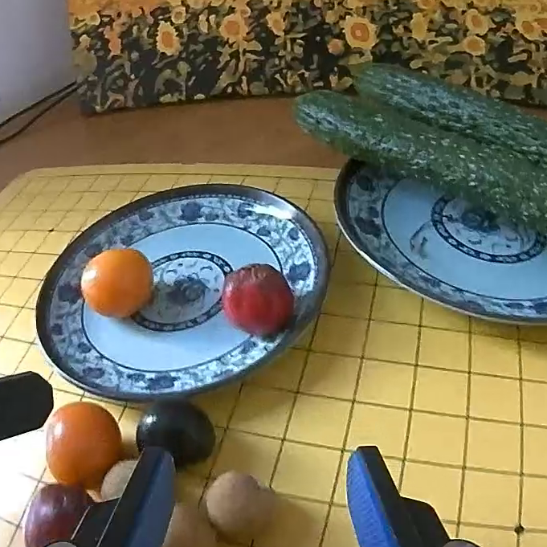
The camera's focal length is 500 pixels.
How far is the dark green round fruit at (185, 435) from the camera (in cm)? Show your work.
Physical size ≈ 2.9 cm
Edges: (142, 415), (214, 450)
Size in the image = √((214 − 142)² + (450 − 415)²) = 80 px
Depth = focal length × physical size / size in the image = 500 × 2.9 / 80 = 18.1 cm
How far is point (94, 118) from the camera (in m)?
0.432
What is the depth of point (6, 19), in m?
0.411
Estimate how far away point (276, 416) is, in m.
0.196
